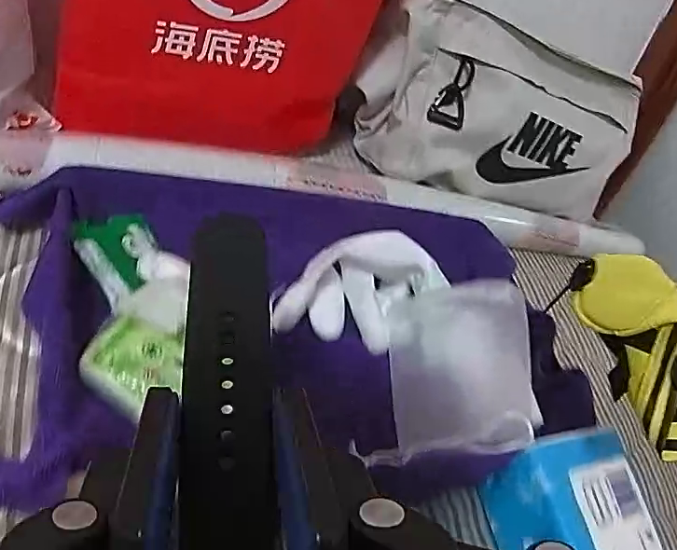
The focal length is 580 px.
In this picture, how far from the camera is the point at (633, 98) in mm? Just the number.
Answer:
570
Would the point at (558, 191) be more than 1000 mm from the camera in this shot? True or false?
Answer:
False.
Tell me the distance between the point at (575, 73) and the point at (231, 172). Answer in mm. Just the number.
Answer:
366
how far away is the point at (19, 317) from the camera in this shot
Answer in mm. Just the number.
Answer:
276
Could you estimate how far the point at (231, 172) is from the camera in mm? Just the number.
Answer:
376
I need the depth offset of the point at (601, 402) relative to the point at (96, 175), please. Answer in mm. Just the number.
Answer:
122
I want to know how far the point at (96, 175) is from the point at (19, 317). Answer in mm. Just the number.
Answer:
100
